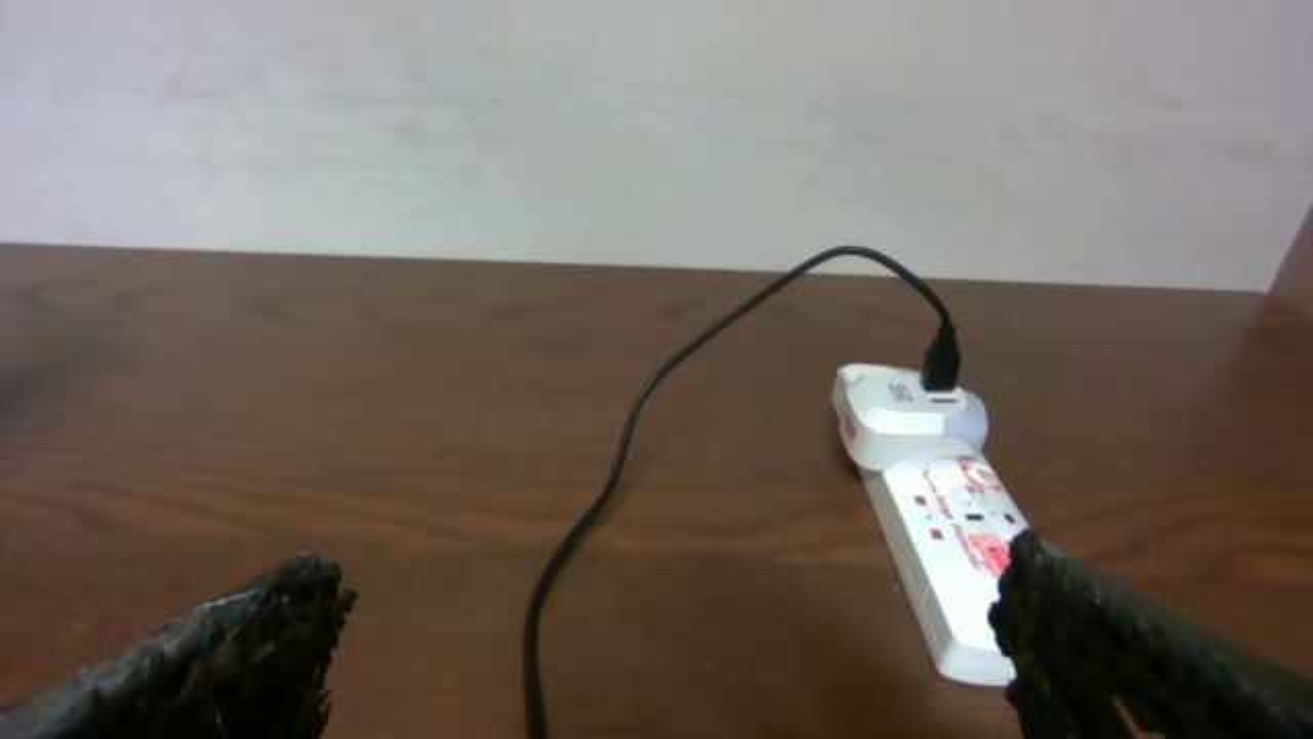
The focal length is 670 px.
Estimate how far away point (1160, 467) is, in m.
0.39
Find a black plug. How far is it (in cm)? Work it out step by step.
Location: (940, 366)
Edges: (940, 327), (940, 391)
Apparent size = 391 - 327 = 64 px
Actual size ≈ 3.4 cm
Distance from the camera = focal length × actual size / apparent size = 670 × 3.4 / 64 = 35.6 cm
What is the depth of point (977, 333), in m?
0.53
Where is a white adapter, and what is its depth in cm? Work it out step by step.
Location: (913, 432)
Edges: (888, 540), (1004, 492)
Apparent size = √((1004 - 888)² + (540 - 492)²) = 126 px
Actual size ≈ 6.4 cm
Distance from the camera = focal length × actual size / apparent size = 670 × 6.4 / 126 = 34.0 cm
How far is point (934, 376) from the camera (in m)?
0.34
